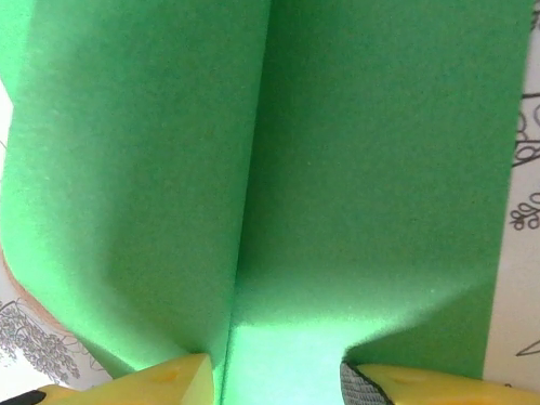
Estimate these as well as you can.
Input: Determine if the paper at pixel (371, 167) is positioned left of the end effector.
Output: nope
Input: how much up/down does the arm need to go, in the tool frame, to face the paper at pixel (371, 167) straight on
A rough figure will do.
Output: 5 centimeters up
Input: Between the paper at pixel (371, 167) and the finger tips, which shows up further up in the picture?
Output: the paper at pixel (371, 167)
